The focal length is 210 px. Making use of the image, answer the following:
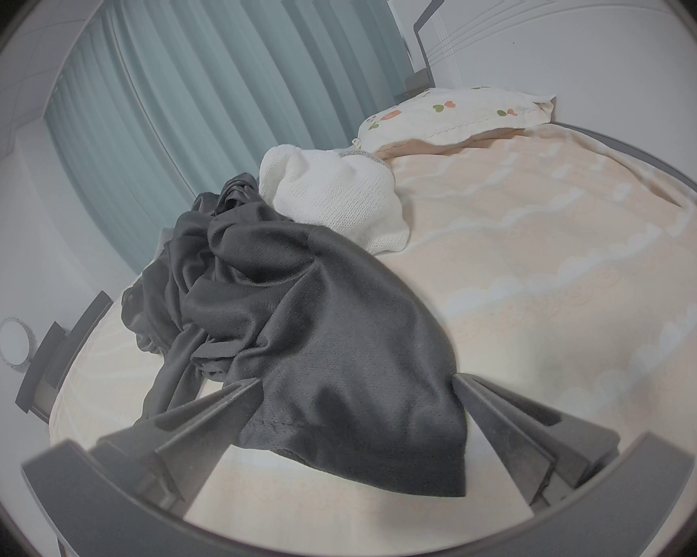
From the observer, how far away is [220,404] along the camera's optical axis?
65 mm

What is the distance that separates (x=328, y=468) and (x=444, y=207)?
0.775 ft

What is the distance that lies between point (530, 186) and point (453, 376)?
230mm

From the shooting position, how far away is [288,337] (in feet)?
0.433

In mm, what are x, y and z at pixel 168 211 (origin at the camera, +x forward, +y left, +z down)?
(1411, 1554, -568)

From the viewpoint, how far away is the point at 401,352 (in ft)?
0.339

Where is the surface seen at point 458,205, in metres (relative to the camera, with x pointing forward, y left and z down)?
(0.199, -0.116, -0.077)

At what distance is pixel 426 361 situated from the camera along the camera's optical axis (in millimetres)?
95

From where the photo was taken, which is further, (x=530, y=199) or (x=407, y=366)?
(x=530, y=199)

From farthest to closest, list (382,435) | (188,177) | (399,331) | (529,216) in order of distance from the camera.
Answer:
(188,177), (529,216), (399,331), (382,435)

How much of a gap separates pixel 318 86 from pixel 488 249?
1.355 meters

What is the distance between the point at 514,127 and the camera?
0.275 meters

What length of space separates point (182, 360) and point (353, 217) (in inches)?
7.99

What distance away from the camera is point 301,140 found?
1136mm

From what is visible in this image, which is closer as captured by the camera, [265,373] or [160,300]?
[265,373]

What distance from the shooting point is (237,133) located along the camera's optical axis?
1.077 meters

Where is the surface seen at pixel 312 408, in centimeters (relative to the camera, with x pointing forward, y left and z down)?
(10.1, 2.0, 7.0)

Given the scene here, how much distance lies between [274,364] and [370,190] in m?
0.156

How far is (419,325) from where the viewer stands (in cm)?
10.3

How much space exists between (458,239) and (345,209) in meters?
0.098

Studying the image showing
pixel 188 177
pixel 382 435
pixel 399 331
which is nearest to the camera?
pixel 382 435

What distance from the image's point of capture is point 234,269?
0.580ft

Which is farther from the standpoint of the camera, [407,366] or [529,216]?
[529,216]
